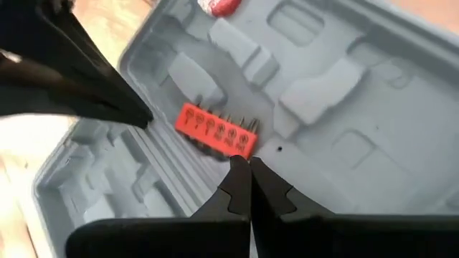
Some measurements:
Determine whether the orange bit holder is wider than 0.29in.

yes

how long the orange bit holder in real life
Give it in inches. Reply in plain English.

I'd say 2.0in.

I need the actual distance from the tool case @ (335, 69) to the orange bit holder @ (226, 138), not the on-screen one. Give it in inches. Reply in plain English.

Straight line: 2.8in.

